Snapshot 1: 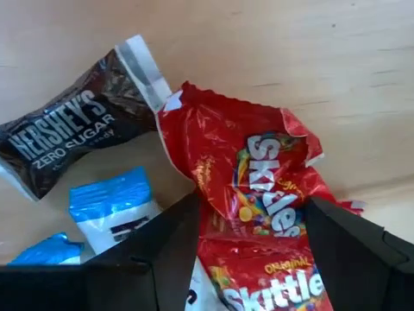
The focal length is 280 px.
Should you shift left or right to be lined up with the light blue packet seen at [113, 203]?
left
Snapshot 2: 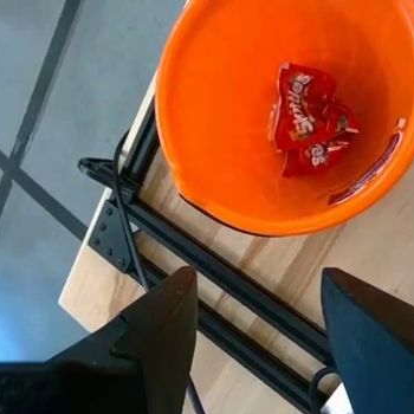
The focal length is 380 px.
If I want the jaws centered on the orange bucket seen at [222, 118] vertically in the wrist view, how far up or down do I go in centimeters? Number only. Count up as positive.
+2.5
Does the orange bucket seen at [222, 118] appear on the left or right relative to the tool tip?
left
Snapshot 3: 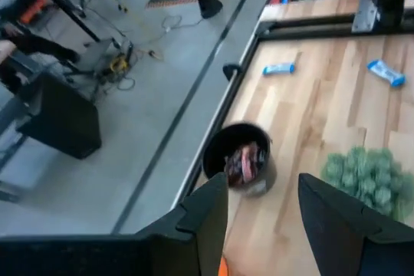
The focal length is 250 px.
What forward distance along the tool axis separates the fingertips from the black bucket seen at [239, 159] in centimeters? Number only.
39.6
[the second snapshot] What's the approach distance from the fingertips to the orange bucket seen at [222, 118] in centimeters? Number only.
21.3
